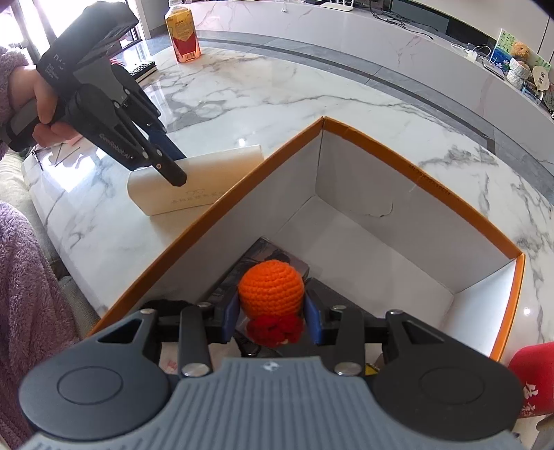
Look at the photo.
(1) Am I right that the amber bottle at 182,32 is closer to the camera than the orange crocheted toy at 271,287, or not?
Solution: no
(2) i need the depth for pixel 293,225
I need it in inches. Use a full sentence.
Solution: Seen from the camera, pixel 293,225 lies at a depth of 11.1 inches.
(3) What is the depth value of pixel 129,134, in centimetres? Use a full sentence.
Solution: Along the camera's viewing axis, pixel 129,134 is 17.3 centimetres out.
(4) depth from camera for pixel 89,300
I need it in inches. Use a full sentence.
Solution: Relative to the camera, pixel 89,300 sits at a depth of 9.8 inches.
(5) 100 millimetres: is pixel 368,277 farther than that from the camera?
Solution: yes
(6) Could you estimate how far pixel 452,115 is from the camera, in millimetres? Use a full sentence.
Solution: The camera is separated from pixel 452,115 by 1049 millimetres.
